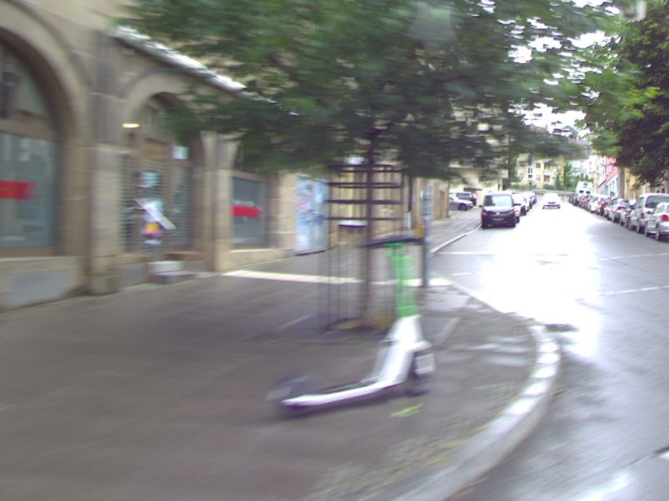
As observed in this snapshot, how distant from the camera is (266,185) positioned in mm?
16429

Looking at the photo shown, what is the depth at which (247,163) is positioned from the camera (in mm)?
8341

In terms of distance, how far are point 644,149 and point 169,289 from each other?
3924 centimetres

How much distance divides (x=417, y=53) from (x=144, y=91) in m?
5.78

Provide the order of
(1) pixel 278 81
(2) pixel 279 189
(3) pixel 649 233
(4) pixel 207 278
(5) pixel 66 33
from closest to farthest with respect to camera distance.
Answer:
(1) pixel 278 81, (5) pixel 66 33, (4) pixel 207 278, (2) pixel 279 189, (3) pixel 649 233

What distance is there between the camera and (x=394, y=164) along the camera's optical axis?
747cm

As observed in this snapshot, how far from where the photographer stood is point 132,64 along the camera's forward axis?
34.7 feet

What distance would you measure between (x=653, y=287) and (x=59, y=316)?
945 cm

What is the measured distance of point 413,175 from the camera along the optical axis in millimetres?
8234

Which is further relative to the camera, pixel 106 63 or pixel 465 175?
pixel 106 63

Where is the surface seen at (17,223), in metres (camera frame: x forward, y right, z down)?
(8.96, -3.92, -0.35)

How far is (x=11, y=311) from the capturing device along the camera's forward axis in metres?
8.47

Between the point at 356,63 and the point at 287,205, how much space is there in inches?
452

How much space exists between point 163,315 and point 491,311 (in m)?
4.20

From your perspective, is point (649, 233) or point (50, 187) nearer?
point (50, 187)

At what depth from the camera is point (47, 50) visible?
8888 mm

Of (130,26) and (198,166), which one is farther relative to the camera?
(198,166)

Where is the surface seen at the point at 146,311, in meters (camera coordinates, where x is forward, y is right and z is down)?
(8.80, -2.30, 0.71)

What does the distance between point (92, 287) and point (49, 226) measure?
0.97 metres

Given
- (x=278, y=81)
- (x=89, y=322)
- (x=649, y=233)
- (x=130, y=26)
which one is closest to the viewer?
(x=130, y=26)

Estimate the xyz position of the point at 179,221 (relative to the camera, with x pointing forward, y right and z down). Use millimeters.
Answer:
(13171, -2879, -550)

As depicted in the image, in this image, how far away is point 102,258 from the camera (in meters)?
9.87

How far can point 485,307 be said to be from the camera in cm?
936
